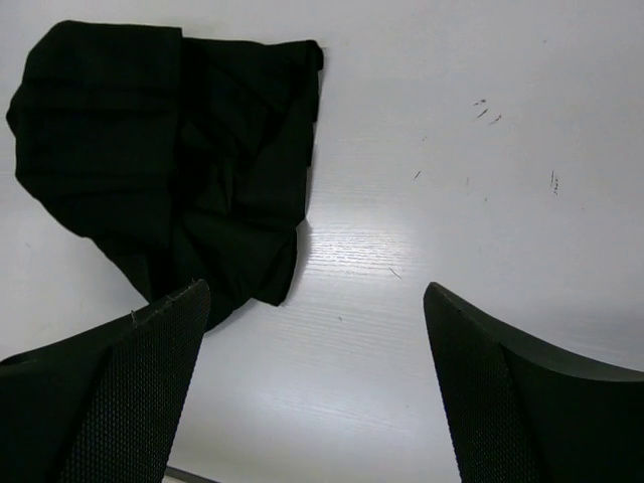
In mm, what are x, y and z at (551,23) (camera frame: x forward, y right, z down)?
(346, 196, -191)

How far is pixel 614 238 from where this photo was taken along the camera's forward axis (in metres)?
0.32

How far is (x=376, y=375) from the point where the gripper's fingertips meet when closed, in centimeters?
26.2

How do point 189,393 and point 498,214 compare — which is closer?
point 498,214

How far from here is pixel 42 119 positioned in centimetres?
41.6

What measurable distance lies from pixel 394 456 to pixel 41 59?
0.54 m

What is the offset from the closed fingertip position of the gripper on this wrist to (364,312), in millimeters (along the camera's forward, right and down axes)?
(240, 39, 54)

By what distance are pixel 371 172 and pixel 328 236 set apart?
79 millimetres

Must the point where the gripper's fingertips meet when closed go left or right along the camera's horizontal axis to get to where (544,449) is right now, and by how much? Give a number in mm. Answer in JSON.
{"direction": "right", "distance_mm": 42}

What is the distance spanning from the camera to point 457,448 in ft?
0.36

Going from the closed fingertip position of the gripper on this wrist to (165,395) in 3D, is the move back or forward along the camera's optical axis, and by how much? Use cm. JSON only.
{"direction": "back", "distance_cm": 3.8}

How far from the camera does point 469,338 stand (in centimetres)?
10.0

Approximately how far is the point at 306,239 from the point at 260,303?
0.09 metres

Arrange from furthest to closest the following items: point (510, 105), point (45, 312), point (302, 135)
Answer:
point (45, 312) > point (302, 135) > point (510, 105)

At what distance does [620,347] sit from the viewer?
0.31m

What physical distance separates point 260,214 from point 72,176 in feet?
0.71

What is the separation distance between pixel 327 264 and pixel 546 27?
29.6 cm

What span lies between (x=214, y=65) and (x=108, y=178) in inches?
6.96

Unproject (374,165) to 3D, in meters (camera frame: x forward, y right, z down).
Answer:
(0.397, 0.044, -0.073)

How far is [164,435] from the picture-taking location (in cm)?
11.1

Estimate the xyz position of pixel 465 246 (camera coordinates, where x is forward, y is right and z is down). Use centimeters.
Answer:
(36.0, 12.3, 0.7)

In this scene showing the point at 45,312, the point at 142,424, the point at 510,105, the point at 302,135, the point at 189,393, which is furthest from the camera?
the point at 45,312

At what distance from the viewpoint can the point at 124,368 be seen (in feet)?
0.29

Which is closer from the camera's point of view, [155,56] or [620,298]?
[620,298]

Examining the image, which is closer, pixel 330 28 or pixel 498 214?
pixel 498 214

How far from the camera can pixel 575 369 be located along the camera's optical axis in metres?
0.07

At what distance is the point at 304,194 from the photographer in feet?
1.37
